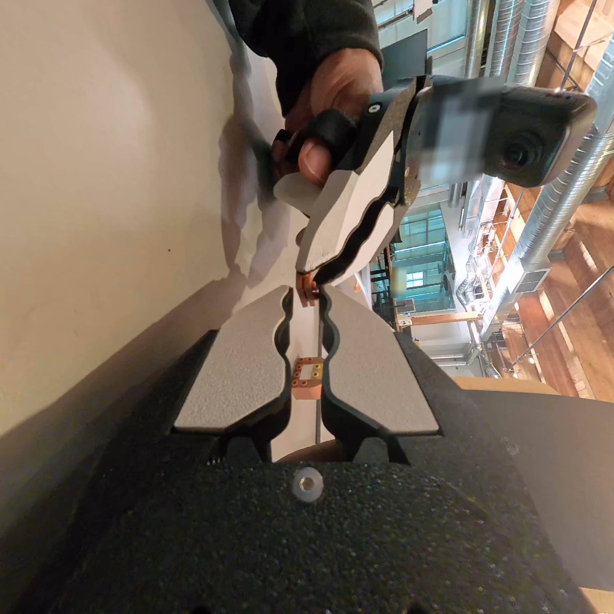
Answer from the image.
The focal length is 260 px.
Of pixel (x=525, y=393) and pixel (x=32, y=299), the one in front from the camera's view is pixel (x=32, y=299).
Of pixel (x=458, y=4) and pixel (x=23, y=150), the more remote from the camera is pixel (x=458, y=4).
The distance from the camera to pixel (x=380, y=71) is 18cm.
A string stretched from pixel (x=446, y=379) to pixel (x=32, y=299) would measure 12cm.
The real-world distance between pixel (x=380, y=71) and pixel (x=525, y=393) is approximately 64cm.
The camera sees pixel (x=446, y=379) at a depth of 8cm.
